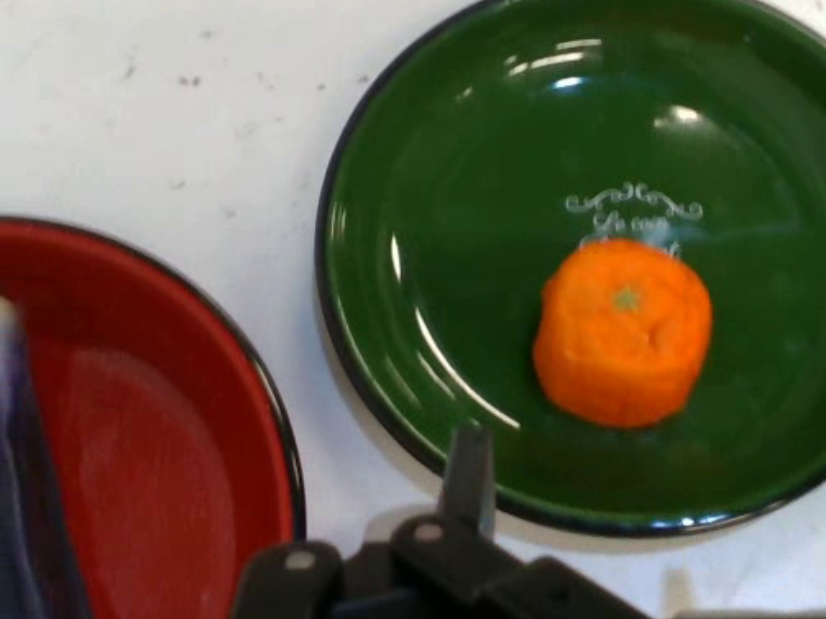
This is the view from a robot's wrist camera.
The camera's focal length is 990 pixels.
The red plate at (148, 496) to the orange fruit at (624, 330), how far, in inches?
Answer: 7.0 in.
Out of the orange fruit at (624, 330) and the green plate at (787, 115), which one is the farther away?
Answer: The green plate.
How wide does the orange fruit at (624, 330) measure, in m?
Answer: 0.057 m.
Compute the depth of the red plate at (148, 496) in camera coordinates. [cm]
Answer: 35.1 cm.
